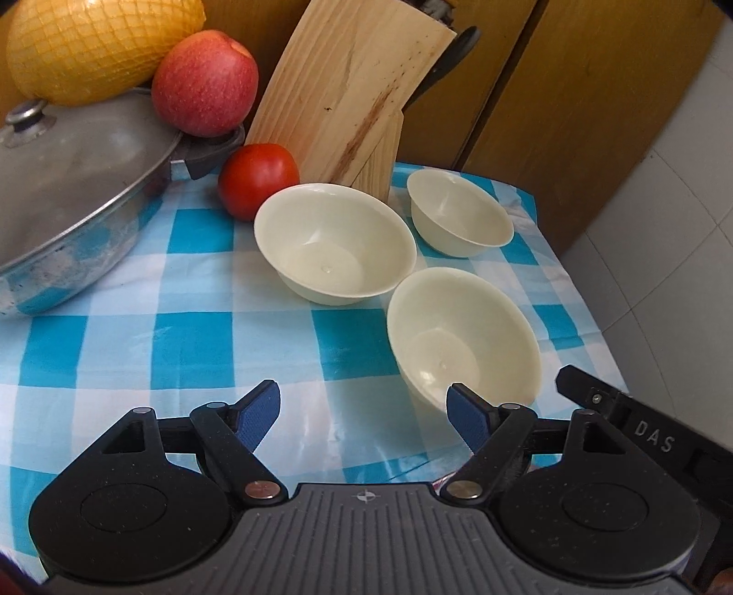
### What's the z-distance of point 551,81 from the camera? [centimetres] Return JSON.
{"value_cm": 32}

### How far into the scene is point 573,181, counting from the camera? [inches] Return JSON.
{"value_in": 19}

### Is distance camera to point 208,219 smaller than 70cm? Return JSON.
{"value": true}

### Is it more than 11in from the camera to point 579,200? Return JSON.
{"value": true}

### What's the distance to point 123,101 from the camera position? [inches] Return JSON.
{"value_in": 7}

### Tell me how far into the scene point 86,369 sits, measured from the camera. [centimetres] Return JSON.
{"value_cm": 17}

